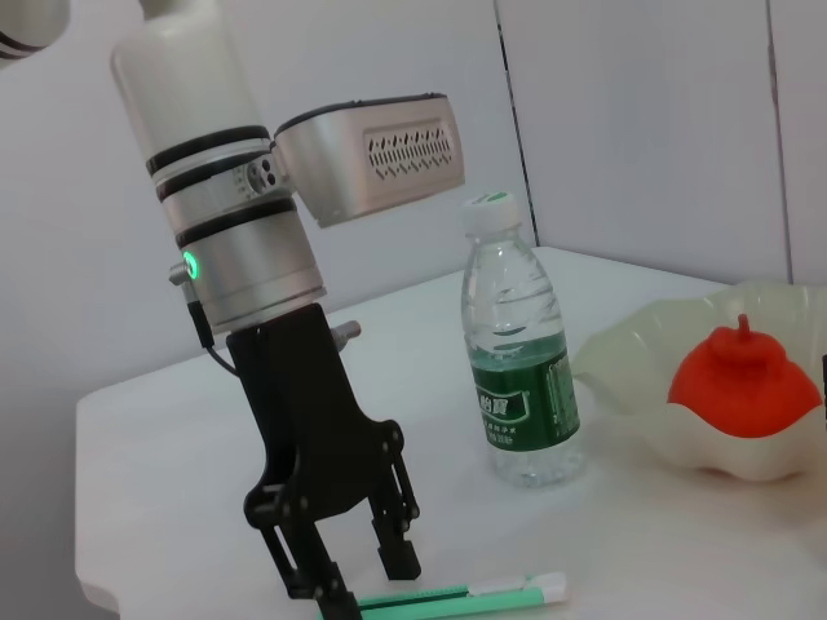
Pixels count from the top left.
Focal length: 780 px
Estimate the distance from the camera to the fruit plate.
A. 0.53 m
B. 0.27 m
A
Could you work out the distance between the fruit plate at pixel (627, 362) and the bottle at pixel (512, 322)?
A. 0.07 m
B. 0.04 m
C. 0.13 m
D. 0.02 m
C
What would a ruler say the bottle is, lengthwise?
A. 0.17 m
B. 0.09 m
A
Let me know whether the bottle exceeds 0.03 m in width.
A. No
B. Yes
B
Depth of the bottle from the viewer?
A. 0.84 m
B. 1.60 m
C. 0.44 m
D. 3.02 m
C
